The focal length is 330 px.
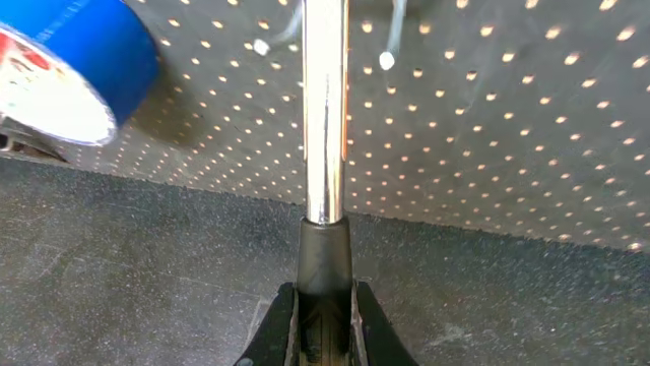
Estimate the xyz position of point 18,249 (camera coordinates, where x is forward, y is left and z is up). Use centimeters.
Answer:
(37.7, 34.7, -7.2)

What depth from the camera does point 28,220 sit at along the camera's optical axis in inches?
15.47

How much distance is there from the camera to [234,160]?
0.296m

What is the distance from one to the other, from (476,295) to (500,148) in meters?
0.143

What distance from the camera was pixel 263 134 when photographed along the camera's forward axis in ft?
0.822

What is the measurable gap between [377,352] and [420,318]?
0.246 m

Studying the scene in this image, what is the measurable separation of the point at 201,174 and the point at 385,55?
23.9 cm

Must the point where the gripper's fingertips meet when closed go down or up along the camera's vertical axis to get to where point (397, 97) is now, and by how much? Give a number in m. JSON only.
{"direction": "up", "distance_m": 0.080}

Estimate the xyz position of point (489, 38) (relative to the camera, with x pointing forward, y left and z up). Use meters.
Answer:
(0.141, -0.071, 0.063)

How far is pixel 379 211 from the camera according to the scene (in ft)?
1.047

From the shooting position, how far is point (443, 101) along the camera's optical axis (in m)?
0.179

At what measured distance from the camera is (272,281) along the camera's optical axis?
0.317 m

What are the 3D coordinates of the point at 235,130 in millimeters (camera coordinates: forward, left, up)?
(254, 67, 42)

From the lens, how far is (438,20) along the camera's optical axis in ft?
0.461

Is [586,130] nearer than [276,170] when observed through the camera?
Yes

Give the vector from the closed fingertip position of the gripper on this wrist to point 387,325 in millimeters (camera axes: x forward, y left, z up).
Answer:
(-26, -14, 0)

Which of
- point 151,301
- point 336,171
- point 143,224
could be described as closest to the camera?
point 336,171

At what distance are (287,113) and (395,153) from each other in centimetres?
7.8

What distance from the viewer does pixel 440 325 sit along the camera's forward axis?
0.278 metres

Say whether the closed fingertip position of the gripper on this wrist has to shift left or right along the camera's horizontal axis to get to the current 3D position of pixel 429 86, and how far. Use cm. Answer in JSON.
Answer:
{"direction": "right", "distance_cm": 5.5}

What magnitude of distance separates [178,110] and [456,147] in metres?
0.199

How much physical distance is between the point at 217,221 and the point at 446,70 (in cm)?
27.4

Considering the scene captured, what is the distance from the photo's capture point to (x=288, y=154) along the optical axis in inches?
10.47

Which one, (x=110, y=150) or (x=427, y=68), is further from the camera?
(x=110, y=150)

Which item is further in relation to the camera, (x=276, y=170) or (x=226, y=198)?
(x=226, y=198)

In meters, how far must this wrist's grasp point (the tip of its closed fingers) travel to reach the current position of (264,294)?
0.232

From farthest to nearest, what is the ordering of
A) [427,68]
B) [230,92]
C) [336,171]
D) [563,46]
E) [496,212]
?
[496,212] → [230,92] → [427,68] → [563,46] → [336,171]
